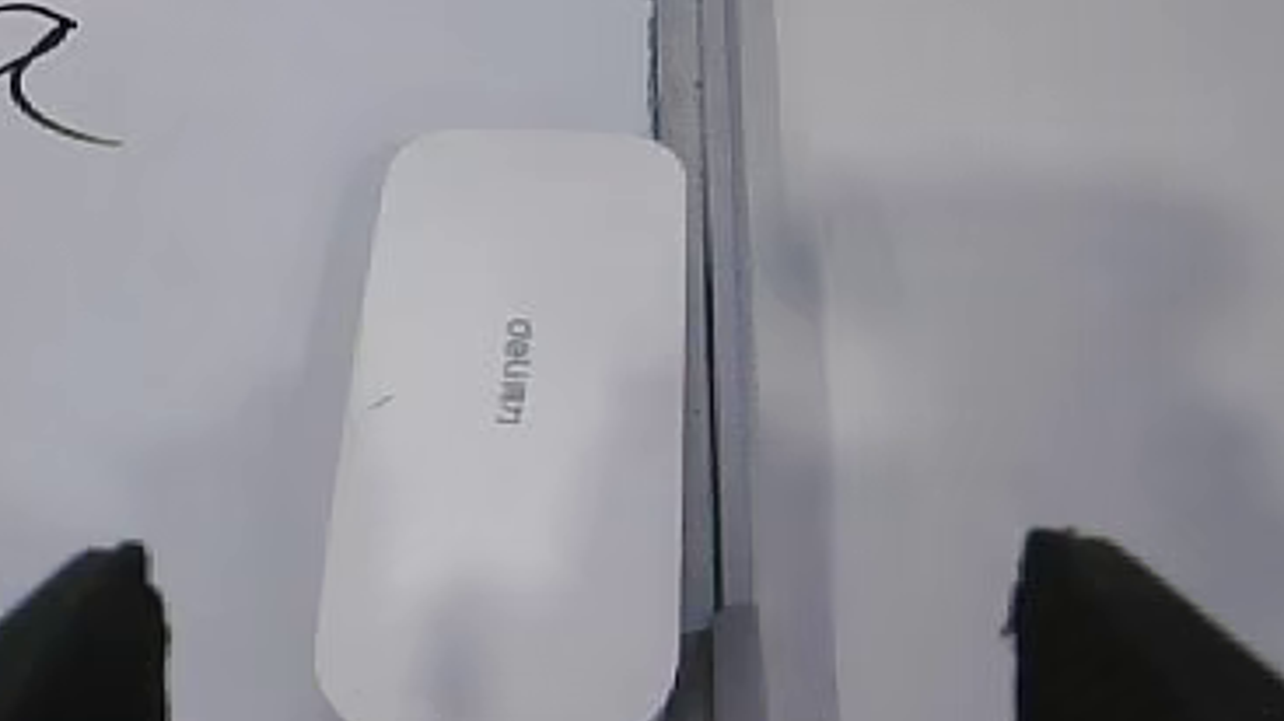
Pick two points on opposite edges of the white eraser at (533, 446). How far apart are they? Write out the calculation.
Physical size ≈ 5.9 cm
Opposite edges: (344, 439), (680, 452)
Size in the image = √((680 - 344)² + (452 - 439)²) = 336 px
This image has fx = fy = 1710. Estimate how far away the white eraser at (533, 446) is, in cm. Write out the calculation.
Distance from the camera = focal length · physical size / size in the image = 1710 · 5.9 / 336 = 30.0 cm
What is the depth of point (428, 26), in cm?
40.7
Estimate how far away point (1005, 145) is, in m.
0.391
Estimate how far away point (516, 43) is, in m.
0.402
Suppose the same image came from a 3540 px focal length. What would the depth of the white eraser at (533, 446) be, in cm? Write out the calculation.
Distance from the camera = focal length · physical size / size in the image = 3540 · 5.9 / 336 = 62.2 cm
